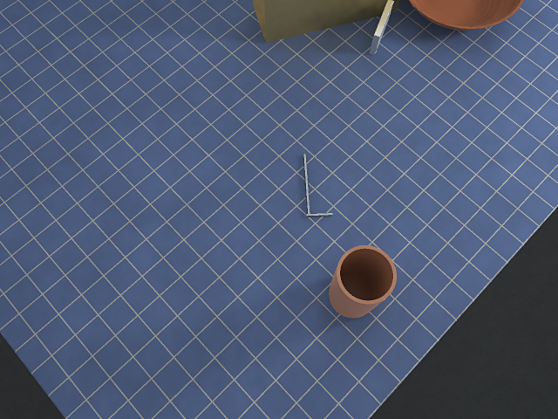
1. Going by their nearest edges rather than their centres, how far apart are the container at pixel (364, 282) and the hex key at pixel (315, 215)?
0.066 meters
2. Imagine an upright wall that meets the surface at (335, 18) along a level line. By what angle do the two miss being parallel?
0 degrees
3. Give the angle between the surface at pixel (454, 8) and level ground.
0 degrees
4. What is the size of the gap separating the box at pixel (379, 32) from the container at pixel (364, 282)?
0.288 meters
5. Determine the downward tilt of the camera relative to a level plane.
69 degrees
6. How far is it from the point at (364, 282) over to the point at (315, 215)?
0.092 meters
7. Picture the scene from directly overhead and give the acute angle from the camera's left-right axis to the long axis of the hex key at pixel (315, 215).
87 degrees
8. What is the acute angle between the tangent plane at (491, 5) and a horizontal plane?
29 degrees
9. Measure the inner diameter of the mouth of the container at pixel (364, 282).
0.047 meters
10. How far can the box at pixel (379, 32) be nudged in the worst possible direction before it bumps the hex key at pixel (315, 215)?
0.169 meters
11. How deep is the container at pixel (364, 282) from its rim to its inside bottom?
0.094 meters
